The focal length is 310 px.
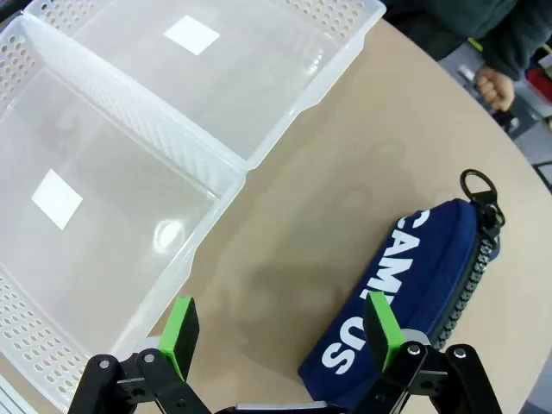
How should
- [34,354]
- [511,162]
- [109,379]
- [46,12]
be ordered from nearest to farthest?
[109,379] < [34,354] < [46,12] < [511,162]

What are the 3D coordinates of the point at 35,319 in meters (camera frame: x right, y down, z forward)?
(-0.214, 0.093, 0.203)

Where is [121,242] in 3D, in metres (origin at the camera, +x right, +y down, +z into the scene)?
(-0.131, 0.025, 0.236)

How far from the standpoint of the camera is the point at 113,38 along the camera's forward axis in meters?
0.257

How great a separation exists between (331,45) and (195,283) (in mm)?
269

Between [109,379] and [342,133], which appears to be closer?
[109,379]

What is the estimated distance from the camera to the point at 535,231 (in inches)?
12.51

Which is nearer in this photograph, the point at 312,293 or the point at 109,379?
the point at 109,379

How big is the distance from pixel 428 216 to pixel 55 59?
14.26 inches

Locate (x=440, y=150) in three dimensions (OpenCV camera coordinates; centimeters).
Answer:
(17.4, -6.8, 30.4)

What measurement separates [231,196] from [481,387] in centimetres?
15.9

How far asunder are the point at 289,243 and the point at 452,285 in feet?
0.443

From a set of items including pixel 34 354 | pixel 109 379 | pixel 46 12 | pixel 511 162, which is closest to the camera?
pixel 109 379

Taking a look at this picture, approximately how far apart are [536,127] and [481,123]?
1.482m

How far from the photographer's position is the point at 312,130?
28.1 cm

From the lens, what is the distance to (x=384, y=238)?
0.278m

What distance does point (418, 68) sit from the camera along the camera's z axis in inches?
12.43

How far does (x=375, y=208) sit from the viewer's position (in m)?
0.281

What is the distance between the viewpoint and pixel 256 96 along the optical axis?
0.272 meters

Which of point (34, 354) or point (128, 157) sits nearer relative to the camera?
point (34, 354)

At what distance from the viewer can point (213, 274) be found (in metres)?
0.248

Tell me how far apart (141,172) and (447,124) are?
32.1 centimetres

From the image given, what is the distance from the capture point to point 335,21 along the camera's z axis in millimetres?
277
